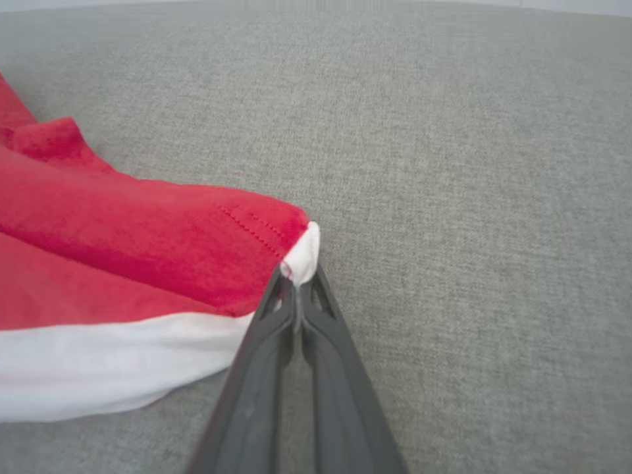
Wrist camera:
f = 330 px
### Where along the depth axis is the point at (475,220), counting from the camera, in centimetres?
12.0

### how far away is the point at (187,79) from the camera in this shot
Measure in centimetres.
18.6

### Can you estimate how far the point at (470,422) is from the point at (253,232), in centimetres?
8.4

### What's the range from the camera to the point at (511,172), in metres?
0.132

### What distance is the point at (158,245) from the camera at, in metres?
0.102

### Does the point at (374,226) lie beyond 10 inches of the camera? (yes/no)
No.

